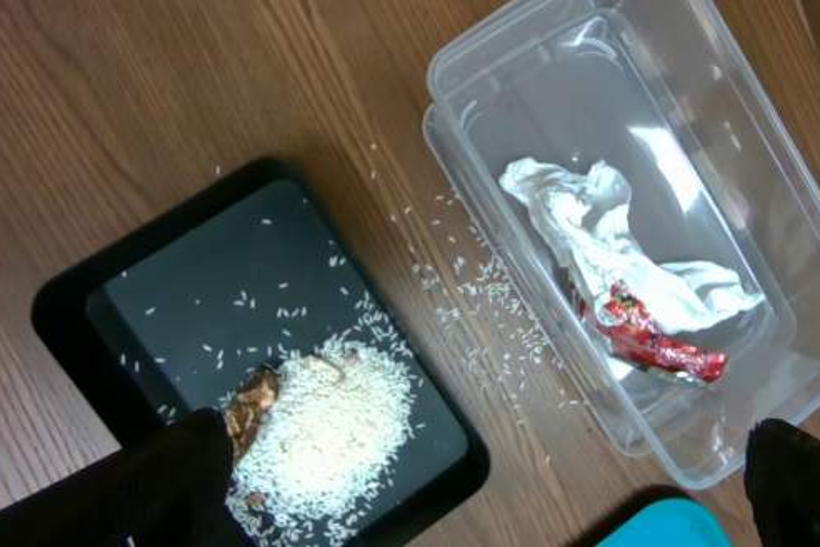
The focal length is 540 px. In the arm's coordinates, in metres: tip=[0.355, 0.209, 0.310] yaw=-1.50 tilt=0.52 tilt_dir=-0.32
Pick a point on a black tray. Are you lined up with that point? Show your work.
Black tray: at (207, 254)
Going straight down, the gripper lands at: (399, 300)
Offset right in the image ≈ -0.134 m
Offset up in the image ≈ 0.033 m
Image right, in the arm's axes = (cos(yaw), sin(yaw)) = (cos(-1.50), sin(-1.50)) = (0.071, -0.997)
Image up, in the arm's axes = (-sin(yaw), cos(yaw)) = (0.997, 0.071)
Move = offset right × image right + offset up × image up = -0.134 × (0.071, -0.997) + 0.033 × (0.997, 0.071) = (0.023, 0.136) m
Goal = tip + move = (0.355, 0.209) + (0.023, 0.136) = (0.378, 0.345) m
Length of the move = √(0.023² + 0.136²) = 0.138 m
Lined up (within 0.02 m)? 0.138 ≥ 0.02, so no
